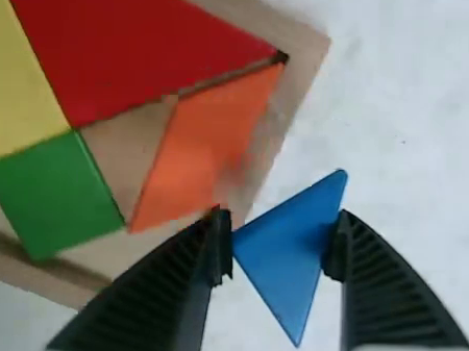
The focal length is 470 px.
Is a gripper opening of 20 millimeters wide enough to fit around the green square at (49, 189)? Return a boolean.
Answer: false
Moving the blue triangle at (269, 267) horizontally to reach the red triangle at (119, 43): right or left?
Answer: left
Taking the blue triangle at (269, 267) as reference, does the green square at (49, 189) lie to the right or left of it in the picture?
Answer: left
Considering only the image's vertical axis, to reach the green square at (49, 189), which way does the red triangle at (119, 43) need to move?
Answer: down
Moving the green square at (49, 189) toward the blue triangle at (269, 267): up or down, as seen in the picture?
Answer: down
